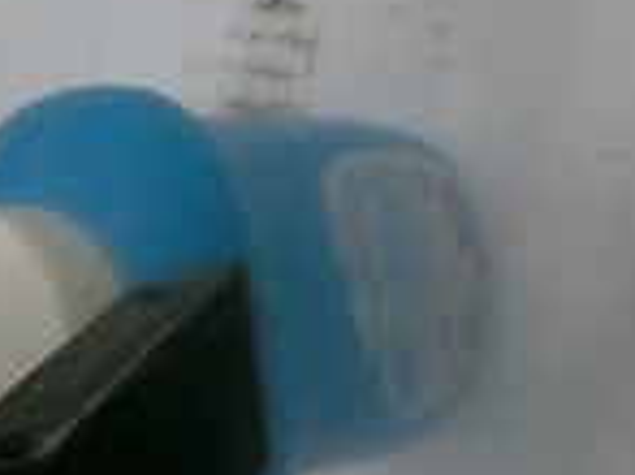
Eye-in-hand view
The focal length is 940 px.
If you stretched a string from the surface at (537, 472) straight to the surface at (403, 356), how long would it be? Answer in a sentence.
A string stretched from the surface at (537, 472) to the surface at (403, 356) would measure 9.6 centimetres.
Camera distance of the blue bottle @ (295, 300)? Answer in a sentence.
Seen from the camera, the blue bottle @ (295, 300) lies at a depth of 16.8 centimetres.
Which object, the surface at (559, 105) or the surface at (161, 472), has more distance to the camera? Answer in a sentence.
In this photo, of the surface at (559, 105) and the surface at (161, 472), the more distant one is the surface at (559, 105).
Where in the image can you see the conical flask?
I can't spot any conical flask.
